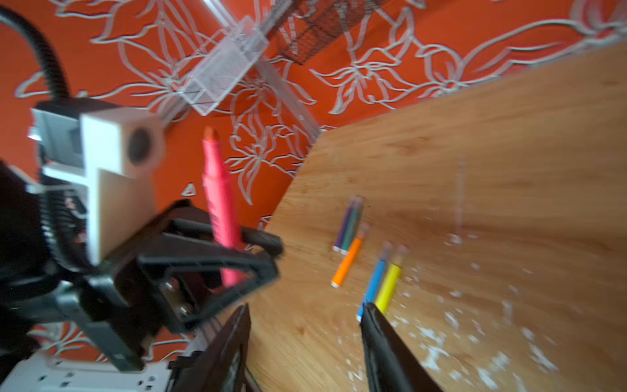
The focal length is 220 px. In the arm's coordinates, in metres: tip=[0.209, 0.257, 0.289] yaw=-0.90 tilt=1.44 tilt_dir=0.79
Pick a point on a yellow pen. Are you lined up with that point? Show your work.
Yellow pen: pixel (389, 283)
Spot straight below the gripper: below the image
Error right in the image ≈ -0.046 m
Error up in the image ≈ 0.150 m
Image right, in the arm's axes = (cos(yaw), sin(yaw)) = (cos(-0.90), sin(-0.90)) = (0.622, -0.783)
Image up, in the arm's axes = (-sin(yaw), cos(yaw)) = (0.783, 0.622)
Move = error right × image right + error up × image up = -0.046 × (0.622, -0.783) + 0.150 × (0.783, 0.622) = (0.089, 0.129) m
New position = tip + move = (0.209, 0.257) + (0.089, 0.129) = (0.298, 0.386) m
Distance to move = √(0.089² + 0.129²) = 0.157 m
Lined up (within 0.02 m)? 0.157 ≥ 0.02, so no
